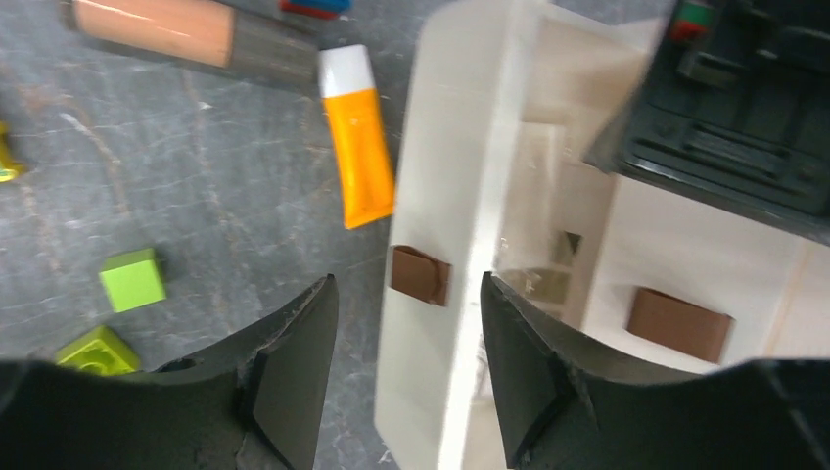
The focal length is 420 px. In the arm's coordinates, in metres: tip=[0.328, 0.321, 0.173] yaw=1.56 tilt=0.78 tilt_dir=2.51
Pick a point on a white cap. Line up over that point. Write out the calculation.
White cap: at (346, 78)
Going straight down, the gripper lands at: (290, 203)
Gap right in the picture ≈ 0.036 m
Gap up in the picture ≈ 0.078 m
Picture right, in the arm's axes = (cos(yaw), sin(yaw)) = (cos(1.56), sin(1.56)) = (0.011, 1.000)
Picture up, in the arm's axes = (-sin(yaw), cos(yaw)) = (-1.000, 0.011)
Move = gap right * picture right + gap up * picture up = 0.036 * (0.011, 1.000) + 0.078 * (-1.000, 0.011) = (-0.078, 0.037) m
Target = tip + move = (0.328, 0.321) + (-0.078, 0.037) = (0.250, 0.358) m
Distance to move = sqrt((-0.078)^2 + 0.037^2) = 0.086 m
Lined up already (within 0.02 m)? 0.086 >= 0.02, so no
